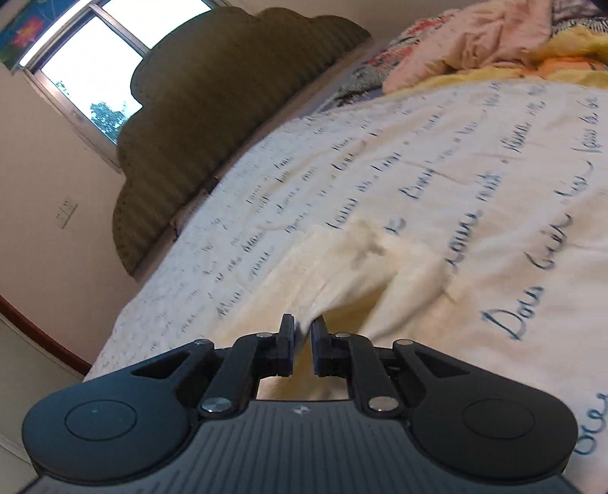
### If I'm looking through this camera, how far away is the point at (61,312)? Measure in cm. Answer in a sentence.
In this image, the depth of the point at (61,312) is roughly 120.5cm.

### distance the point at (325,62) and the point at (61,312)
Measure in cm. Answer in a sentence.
Going straight from the point at (325,62) to the point at (61,312) covers 214.4cm.

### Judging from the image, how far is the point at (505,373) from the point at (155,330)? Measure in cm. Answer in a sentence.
The direct distance between the point at (505,373) and the point at (155,330) works out to 49.0cm.

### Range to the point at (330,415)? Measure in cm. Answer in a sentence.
From the viewpoint of this photo, the point at (330,415) is 5.6cm away.

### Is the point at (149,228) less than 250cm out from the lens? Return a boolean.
true

